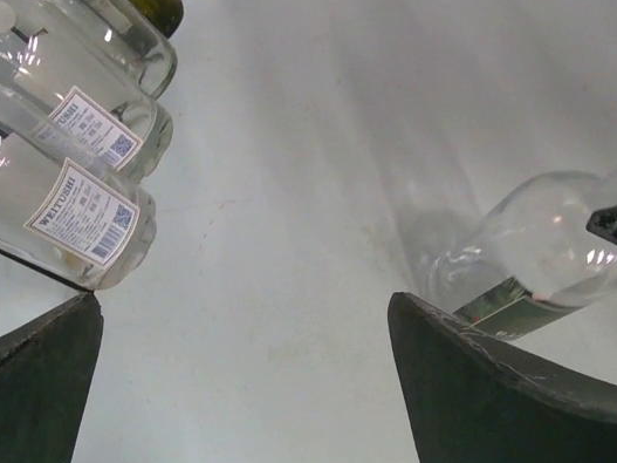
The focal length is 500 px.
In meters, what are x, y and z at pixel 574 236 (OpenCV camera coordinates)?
(0.167, 0.003, 0.340)

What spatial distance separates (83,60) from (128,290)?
17.7 centimetres

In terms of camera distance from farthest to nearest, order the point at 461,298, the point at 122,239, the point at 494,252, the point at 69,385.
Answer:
the point at 461,298
the point at 494,252
the point at 122,239
the point at 69,385

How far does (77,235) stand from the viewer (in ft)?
1.000

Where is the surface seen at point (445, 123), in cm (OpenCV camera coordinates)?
(14.8, -11.8, 57.7)

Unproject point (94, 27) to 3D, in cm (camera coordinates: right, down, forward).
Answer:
(-17.1, -16.3, 38.6)

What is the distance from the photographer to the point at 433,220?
0.507m

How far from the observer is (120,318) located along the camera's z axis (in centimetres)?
38.0

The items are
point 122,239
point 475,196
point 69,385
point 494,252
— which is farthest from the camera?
point 475,196

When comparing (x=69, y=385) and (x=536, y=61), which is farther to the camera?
(x=536, y=61)

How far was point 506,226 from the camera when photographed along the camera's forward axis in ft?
1.188

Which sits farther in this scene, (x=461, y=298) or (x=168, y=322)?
(x=461, y=298)

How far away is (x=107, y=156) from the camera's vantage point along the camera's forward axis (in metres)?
0.364

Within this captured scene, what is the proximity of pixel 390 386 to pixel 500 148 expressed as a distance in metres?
0.306

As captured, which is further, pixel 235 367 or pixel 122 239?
pixel 235 367

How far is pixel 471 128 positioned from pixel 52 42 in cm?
43.6

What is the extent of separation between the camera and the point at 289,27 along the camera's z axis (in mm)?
593

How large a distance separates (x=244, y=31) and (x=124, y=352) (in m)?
0.384

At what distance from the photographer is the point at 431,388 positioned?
0.385ft

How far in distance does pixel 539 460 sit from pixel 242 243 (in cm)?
37.7

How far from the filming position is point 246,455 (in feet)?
1.176

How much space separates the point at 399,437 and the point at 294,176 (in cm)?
24.7

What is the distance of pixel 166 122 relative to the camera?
1.319ft
